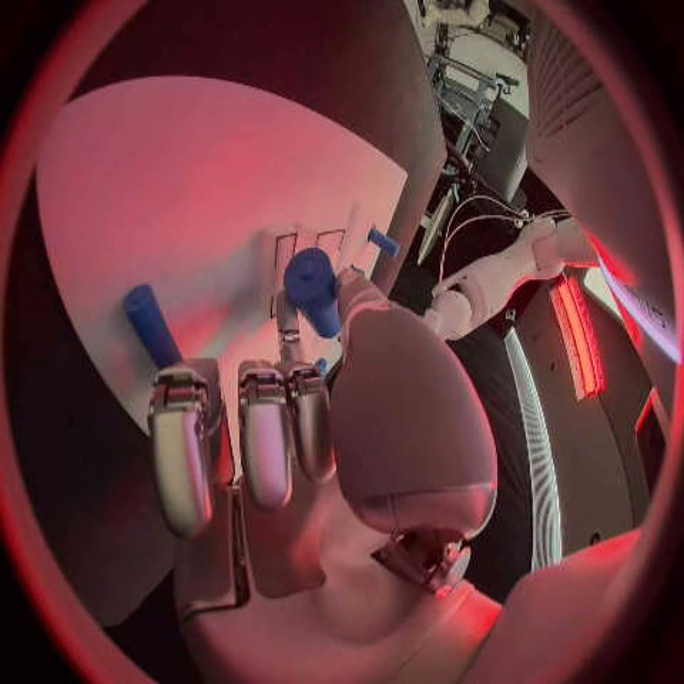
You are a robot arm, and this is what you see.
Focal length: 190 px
Which is at a greater distance from the camera, the surface at (257, 163) or the surface at (307, 231)? the surface at (307, 231)
How far is the surface at (181, 270) from me, looking through this camera in mm? 75 millimeters
How much distance separates the camera from the surface at (268, 194) in mm? 99 millimeters
